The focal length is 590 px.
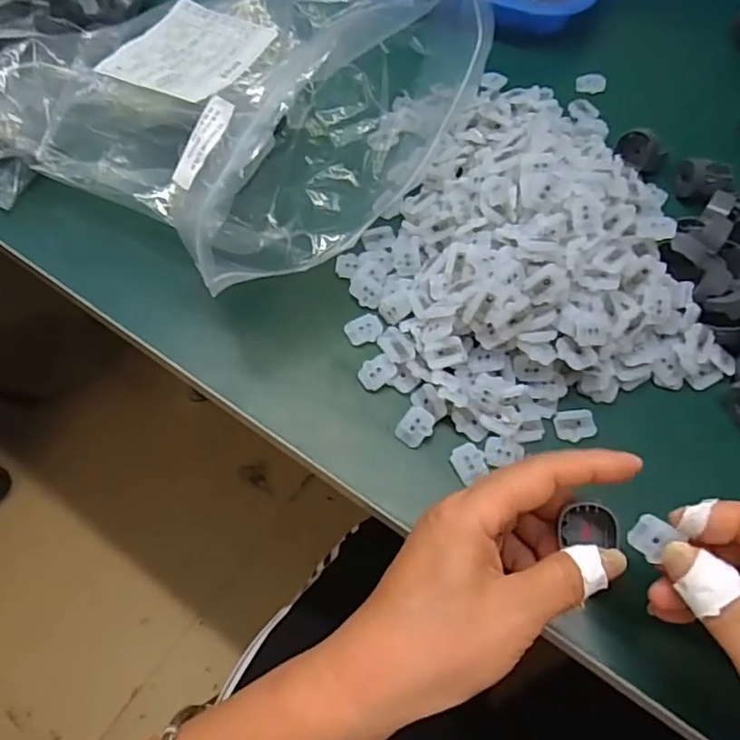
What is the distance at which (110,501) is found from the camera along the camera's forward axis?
1.00m

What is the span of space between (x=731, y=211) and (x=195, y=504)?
2.927ft

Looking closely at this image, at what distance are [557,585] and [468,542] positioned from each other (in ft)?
0.14

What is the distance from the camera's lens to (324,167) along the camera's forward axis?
1.424ft

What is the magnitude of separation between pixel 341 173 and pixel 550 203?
161mm

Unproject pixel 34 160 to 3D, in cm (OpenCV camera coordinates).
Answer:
(-23.0, -14.4, 40.6)

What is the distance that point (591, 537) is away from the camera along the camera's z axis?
10.63 inches

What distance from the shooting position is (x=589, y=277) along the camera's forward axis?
1.078 ft

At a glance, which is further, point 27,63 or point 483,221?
point 27,63

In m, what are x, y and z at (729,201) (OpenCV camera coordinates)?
(0.234, -0.110, 0.385)

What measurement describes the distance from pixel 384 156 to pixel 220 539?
781 mm

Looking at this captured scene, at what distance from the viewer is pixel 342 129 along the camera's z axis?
453mm

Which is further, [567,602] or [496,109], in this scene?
[496,109]

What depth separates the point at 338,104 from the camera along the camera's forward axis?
1.534 ft

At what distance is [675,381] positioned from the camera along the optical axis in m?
0.34

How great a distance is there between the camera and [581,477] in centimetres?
24.8

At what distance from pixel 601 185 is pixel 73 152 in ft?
1.17

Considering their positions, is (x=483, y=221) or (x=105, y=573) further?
(x=105, y=573)

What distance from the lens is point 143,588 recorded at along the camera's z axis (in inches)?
38.45

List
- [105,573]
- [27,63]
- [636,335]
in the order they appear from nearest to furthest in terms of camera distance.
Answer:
[636,335] < [27,63] < [105,573]

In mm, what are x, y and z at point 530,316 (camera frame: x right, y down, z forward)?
(88, -29, 322)

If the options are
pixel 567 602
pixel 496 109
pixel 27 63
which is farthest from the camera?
pixel 496 109

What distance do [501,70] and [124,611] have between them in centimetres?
94.2
